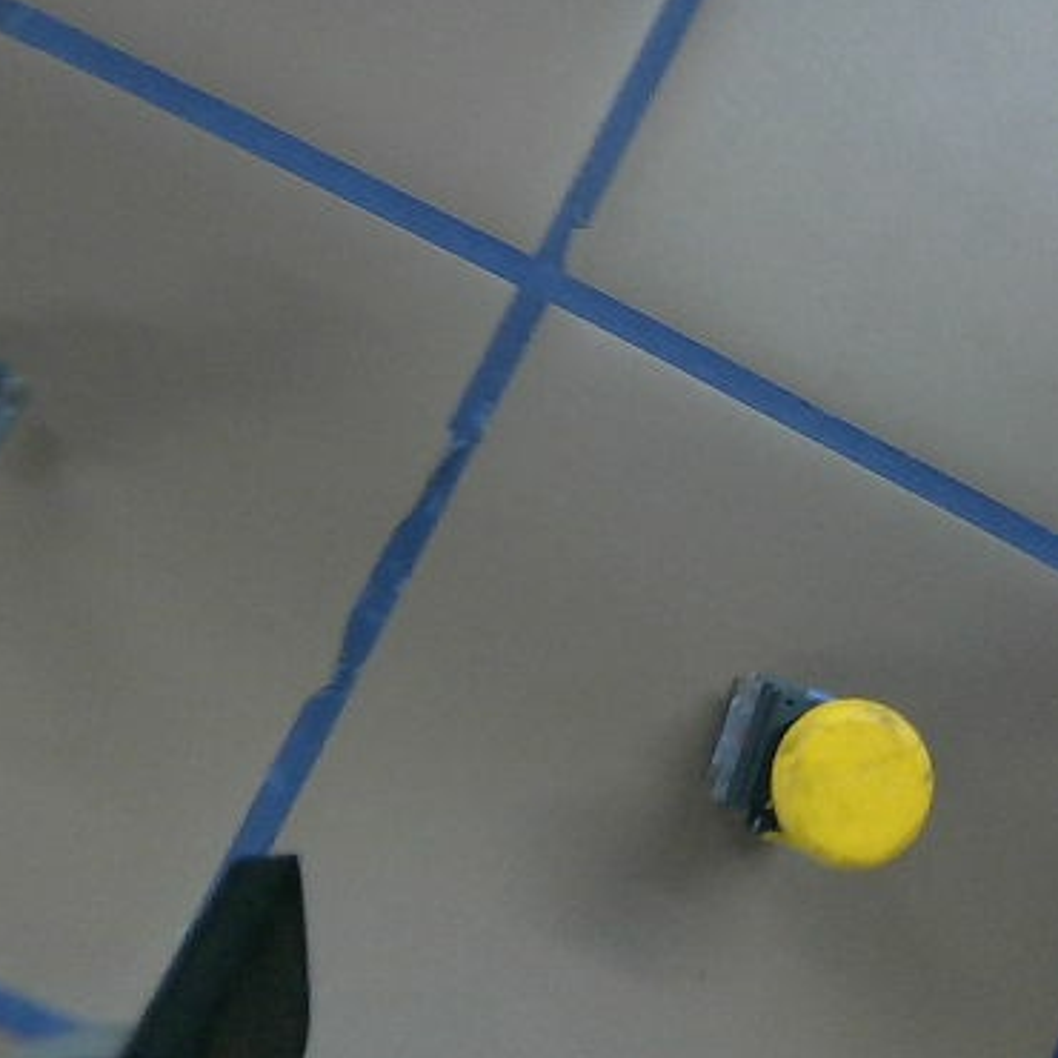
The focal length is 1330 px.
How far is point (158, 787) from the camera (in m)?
0.35
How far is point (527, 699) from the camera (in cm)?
36.8
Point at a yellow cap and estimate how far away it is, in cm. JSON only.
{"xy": [853, 767], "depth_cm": 30.3}
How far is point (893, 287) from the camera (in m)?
0.40
